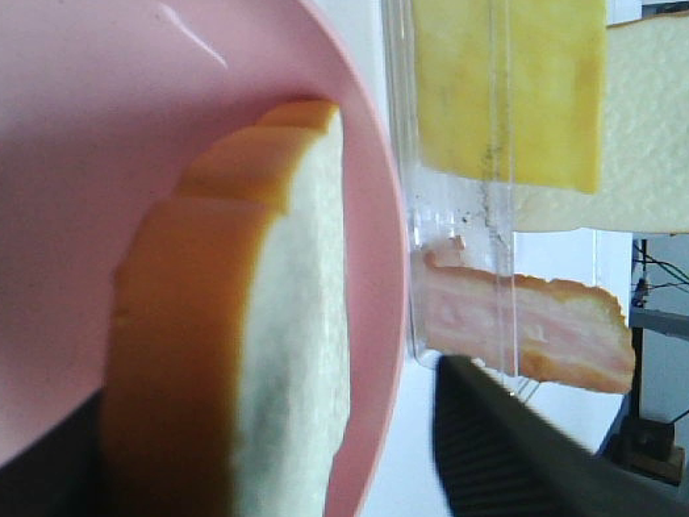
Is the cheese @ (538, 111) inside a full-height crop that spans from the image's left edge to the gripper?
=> No.
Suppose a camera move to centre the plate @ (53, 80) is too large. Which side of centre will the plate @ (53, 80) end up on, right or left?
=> Right.
